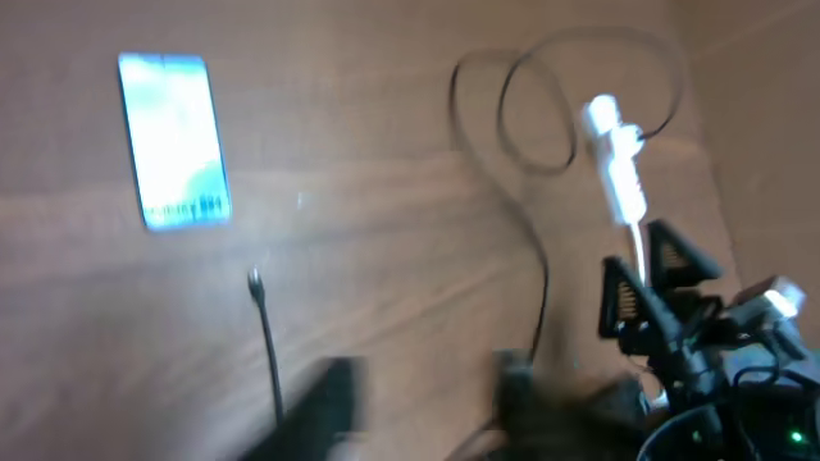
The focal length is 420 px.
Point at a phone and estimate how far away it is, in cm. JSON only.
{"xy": [183, 191], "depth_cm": 38.8}
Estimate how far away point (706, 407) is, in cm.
38.2
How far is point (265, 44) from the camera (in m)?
0.457
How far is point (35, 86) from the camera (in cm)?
35.4
